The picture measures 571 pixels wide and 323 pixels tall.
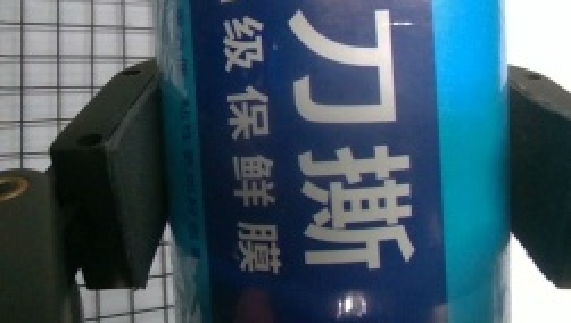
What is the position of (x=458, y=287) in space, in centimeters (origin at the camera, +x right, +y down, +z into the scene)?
(2.7, 2.0, 7.7)

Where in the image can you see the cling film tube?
(335,142)

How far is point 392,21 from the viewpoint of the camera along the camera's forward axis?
70mm

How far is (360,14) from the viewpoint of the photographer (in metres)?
0.069

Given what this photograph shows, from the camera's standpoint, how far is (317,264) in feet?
0.242

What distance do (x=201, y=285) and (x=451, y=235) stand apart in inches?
1.63

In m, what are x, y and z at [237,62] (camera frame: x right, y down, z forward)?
(-0.007, -0.015, 0.073)

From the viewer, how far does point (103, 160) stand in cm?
7.5

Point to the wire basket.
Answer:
(32, 39)

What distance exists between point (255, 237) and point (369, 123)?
2.4cm

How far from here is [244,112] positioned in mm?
74

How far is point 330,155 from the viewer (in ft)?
0.235

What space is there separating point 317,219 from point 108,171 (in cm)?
3.3

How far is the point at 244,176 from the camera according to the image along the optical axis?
7.5cm

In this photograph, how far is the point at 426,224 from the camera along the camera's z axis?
2.93 inches
